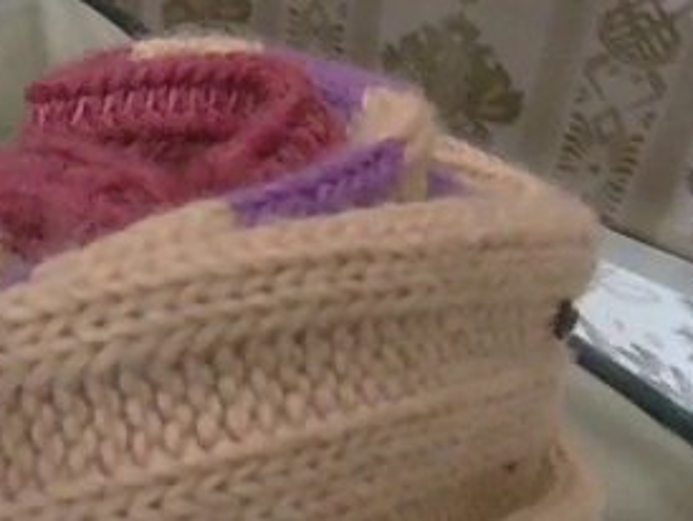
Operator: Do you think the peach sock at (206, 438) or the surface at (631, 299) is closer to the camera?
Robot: The peach sock at (206, 438)
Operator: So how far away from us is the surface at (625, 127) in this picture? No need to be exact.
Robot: 422mm
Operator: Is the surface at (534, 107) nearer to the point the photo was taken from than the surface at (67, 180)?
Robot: Nope
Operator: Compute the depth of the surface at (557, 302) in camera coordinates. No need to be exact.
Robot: 64mm
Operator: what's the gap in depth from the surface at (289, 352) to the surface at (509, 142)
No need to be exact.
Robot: 411mm
